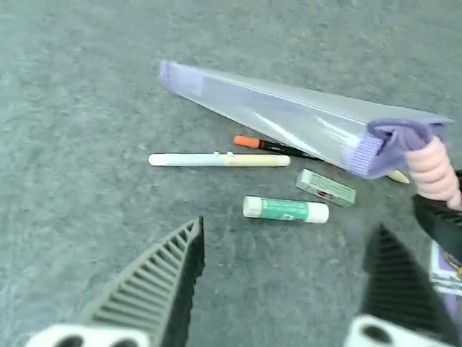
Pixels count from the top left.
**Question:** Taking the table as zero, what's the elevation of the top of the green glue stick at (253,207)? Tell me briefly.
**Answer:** Its top is 18 mm up.

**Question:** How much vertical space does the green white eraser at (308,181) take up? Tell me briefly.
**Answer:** It's 16 mm tall.

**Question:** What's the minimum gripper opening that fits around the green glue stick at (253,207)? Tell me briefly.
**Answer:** 18 mm, roughly.

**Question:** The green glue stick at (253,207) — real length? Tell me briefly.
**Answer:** About 85 mm.

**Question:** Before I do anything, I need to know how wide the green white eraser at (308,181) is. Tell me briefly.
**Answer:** I'd estimate 21 mm.

